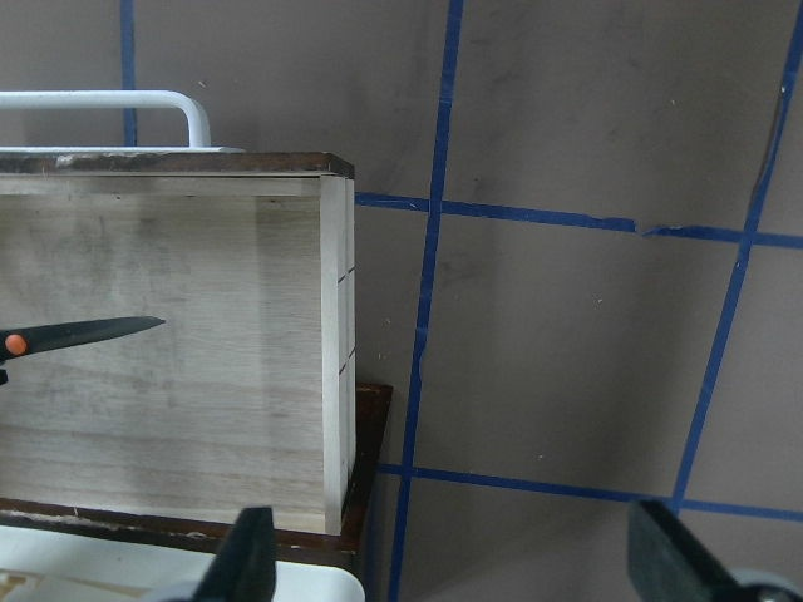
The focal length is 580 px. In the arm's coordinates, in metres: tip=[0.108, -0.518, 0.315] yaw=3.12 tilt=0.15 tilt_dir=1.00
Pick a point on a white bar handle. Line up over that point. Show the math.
White bar handle: at (65, 99)
Spot straight below the gripper: (452, 282)
Error right in the image: about -0.208 m
Error up in the image: about 0.133 m
Image right, in the arm's axes = (cos(yaw), sin(yaw)) = (cos(3.12), sin(3.12)) = (-1.000, 0.022)
Image up, in the arm's axes = (-sin(yaw), cos(yaw)) = (-0.022, -1.000)
Move = error right * image right + error up * image up = -0.208 * (-1.000, 0.022) + 0.133 * (-0.022, -1.000) = (0.205, -0.138) m
New position = tip + move = (0.108, -0.518) + (0.205, -0.138) = (0.313, -0.656) m
Length of the move = sqrt(0.205^2 + (-0.138)^2) = 0.247 m
Lined up before moving (within 0.02 m)? 0.247 >= 0.02, so no
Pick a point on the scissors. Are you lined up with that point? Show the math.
Scissors: at (34, 339)
Spot straight below the gripper: (452, 282)
Error right in the image: about -0.203 m
Error up in the image: about 0.014 m (measured parallel to the ground, though from here the point appears below the landing spot)
Image right, in the arm's axes = (cos(yaw), sin(yaw)) = (cos(3.12), sin(3.12)) = (-1.000, 0.022)
Image up, in the arm's axes = (-sin(yaw), cos(yaw)) = (-0.022, -1.000)
Move = error right * image right + error up * image up = -0.203 * (-1.000, 0.022) + 0.014 * (-0.022, -1.000) = (0.203, -0.018) m
New position = tip + move = (0.108, -0.518) + (0.203, -0.018) = (0.311, -0.536) m
Length of the move = sqrt(0.203^2 + (-0.018)^2) = 0.204 m
Lined up (within 0.02 m)? 0.204 >= 0.02, so no
